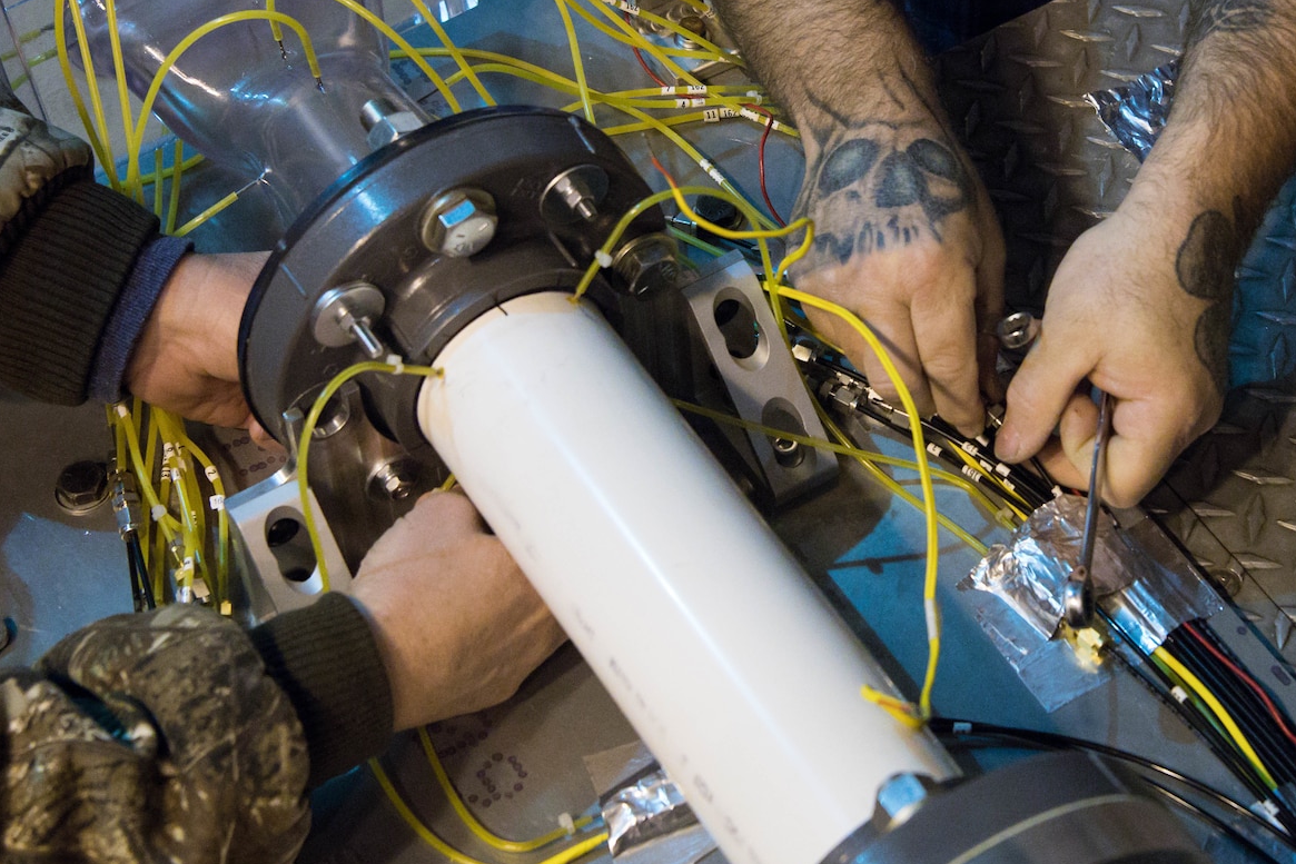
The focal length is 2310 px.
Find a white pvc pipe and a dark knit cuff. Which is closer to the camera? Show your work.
White pvc pipe: pixel (668, 588), depth ≈ 87.6 cm
Dark knit cuff: pixel (60, 293), depth ≈ 104.7 cm
Comparison: 87.6 < 104.7
Closer: white pvc pipe
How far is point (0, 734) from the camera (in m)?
0.881
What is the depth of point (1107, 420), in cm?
103.1
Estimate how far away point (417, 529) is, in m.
0.999
